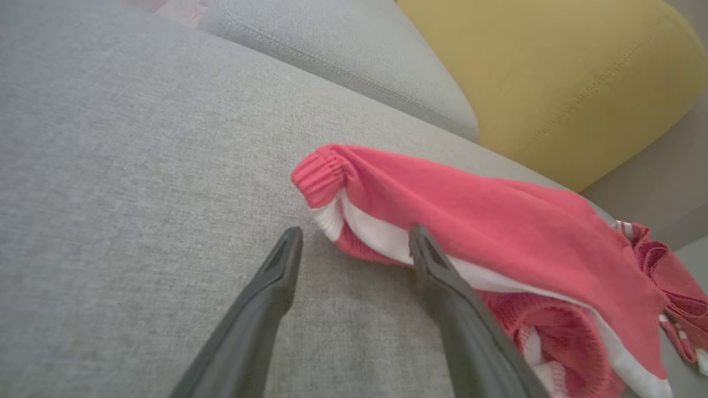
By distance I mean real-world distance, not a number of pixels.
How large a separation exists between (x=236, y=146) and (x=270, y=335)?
0.112m

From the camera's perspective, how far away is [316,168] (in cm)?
10.1

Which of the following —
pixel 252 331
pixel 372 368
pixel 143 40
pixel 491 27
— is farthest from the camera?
pixel 491 27

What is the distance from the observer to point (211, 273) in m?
0.103

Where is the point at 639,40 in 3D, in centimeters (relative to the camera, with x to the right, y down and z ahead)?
(47.3, -28.5, 41.4)

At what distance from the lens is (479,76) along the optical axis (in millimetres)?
670

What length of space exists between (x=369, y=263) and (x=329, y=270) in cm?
2.3

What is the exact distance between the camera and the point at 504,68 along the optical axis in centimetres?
61.0

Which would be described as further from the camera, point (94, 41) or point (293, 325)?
point (94, 41)

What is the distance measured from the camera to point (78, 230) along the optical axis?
92 mm

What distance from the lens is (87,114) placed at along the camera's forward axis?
0.398 ft

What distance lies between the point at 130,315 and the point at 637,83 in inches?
28.29

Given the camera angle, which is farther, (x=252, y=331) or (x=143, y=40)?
(x=143, y=40)

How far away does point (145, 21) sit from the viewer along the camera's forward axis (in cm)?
19.8

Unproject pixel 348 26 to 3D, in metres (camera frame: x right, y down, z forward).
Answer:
(-0.010, -0.325, 0.468)

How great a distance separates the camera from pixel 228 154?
14.3 centimetres
